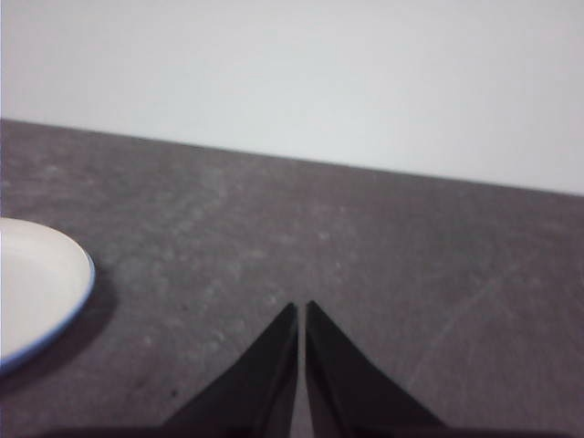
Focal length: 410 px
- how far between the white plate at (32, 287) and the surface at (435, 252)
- 40 centimeters
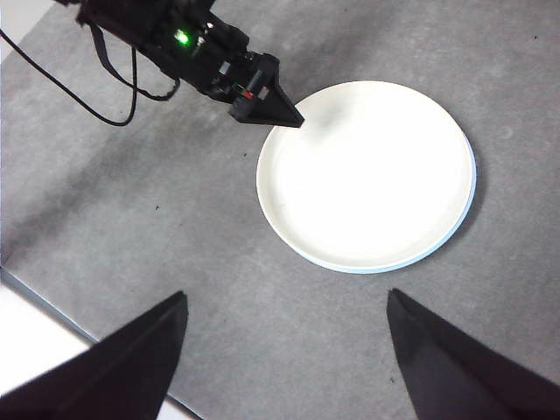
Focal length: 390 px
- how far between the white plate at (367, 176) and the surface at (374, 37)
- 20 centimeters
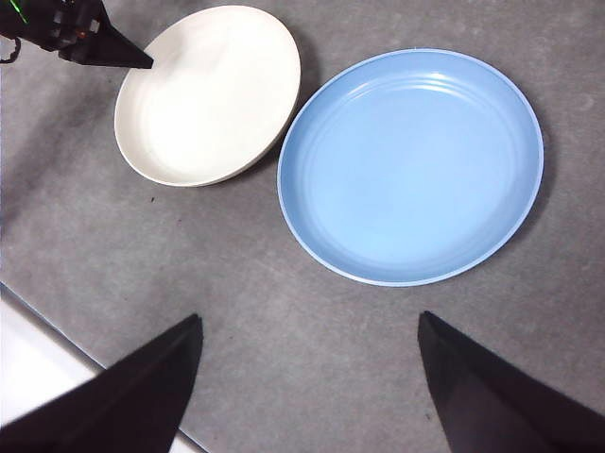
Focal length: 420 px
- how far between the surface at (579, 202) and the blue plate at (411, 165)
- 12 centimeters
